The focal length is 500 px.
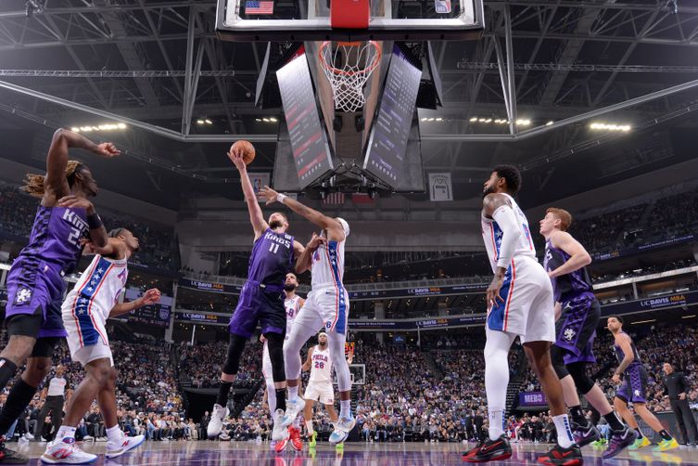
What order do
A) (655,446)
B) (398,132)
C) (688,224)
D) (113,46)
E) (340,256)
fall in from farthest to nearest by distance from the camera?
(688,224) > (113,46) > (398,132) > (655,446) > (340,256)

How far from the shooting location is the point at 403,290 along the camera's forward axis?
3586 centimetres

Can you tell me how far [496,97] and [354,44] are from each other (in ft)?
58.7

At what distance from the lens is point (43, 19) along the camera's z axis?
18952mm

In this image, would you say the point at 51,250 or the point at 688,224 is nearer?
the point at 51,250

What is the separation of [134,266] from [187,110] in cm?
1807

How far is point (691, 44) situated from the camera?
17199 millimetres

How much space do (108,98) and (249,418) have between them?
56.3 feet

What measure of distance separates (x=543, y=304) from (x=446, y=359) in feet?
103

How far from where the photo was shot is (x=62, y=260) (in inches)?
146

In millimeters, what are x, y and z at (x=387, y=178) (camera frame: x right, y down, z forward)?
(791, -1104, 10245)

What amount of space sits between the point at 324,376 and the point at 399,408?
16.8 metres

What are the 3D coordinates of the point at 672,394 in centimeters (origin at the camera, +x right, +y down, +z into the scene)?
(621, 309, 976)

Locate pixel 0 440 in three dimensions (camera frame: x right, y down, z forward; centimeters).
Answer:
(-252, 150, 360)

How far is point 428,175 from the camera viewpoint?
25.1m

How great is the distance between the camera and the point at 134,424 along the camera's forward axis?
1527cm

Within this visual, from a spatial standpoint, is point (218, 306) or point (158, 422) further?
point (218, 306)

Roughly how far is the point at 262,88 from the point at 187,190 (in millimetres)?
23865

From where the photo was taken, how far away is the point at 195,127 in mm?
27696

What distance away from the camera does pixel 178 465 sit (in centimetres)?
345

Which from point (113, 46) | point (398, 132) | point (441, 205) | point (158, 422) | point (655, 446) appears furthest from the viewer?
point (441, 205)

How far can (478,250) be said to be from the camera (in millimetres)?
34460

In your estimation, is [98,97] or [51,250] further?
[98,97]
